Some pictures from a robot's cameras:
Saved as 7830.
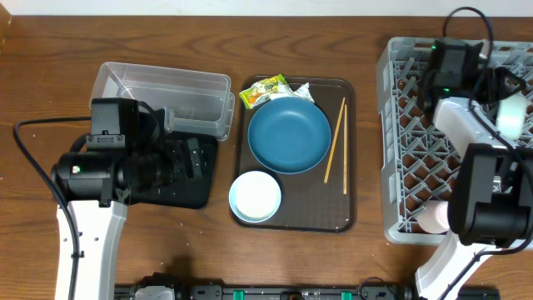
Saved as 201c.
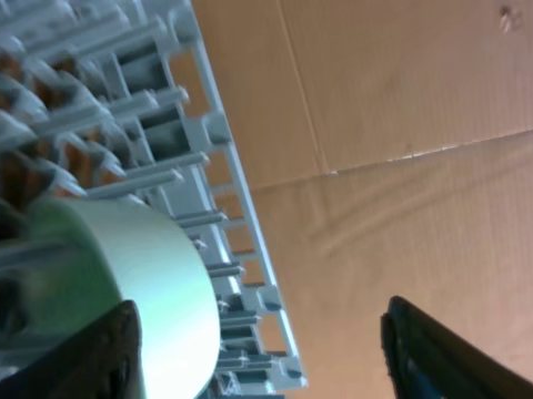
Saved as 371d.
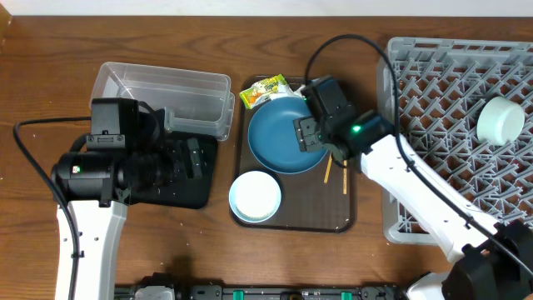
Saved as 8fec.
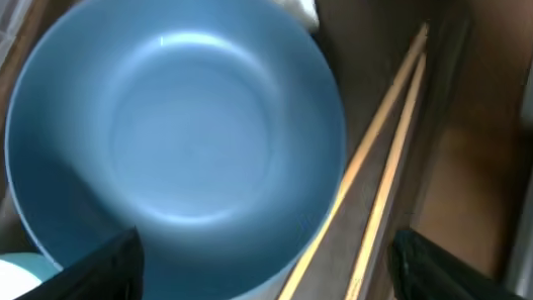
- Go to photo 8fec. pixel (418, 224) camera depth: 243 millimeters
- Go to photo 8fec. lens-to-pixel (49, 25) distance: 236 millimeters
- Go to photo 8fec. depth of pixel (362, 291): 239 millimeters
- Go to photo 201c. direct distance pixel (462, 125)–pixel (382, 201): 113 millimeters
